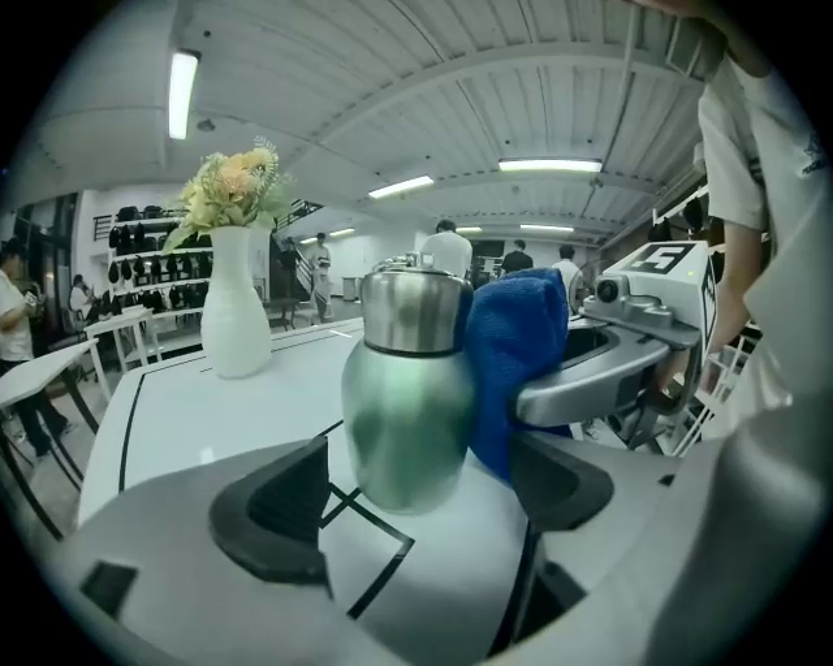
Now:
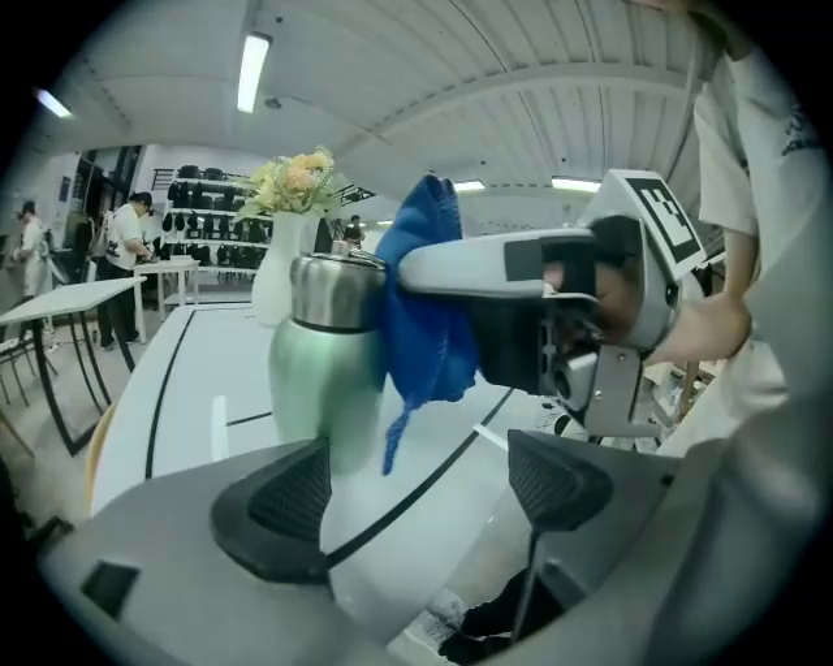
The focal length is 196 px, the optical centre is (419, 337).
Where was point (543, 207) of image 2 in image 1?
[493, 192]
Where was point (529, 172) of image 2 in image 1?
[475, 159]
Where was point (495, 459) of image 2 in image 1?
hidden
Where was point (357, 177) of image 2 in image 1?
[302, 191]
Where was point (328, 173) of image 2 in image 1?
[273, 171]
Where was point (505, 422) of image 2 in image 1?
hidden
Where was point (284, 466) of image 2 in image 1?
on the gripper
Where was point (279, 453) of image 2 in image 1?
on the gripper
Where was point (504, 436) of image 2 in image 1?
hidden
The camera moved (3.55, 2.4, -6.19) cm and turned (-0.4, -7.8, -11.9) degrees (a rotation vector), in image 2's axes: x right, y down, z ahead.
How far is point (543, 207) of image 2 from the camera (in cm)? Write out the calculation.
Same point in image 1: (493, 192)
Lens distortion: too large to triangulate
Depth: about 272.7 cm
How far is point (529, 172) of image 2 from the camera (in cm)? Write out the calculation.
Same point in image 1: (475, 159)
Lens distortion: too large to triangulate
Depth: about 201.2 cm
